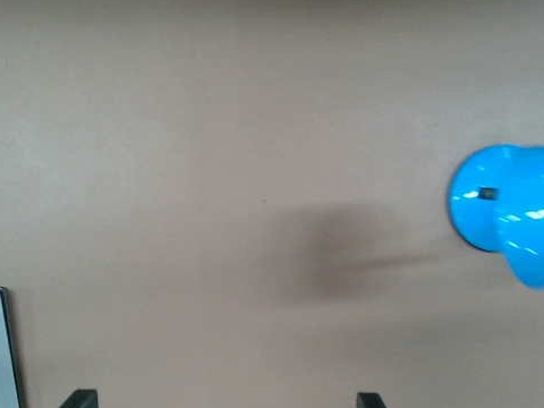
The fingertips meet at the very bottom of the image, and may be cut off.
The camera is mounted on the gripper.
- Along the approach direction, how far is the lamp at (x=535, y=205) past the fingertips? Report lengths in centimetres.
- 16.6 cm.
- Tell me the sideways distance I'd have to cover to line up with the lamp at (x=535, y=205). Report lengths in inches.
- 8.5 in right.
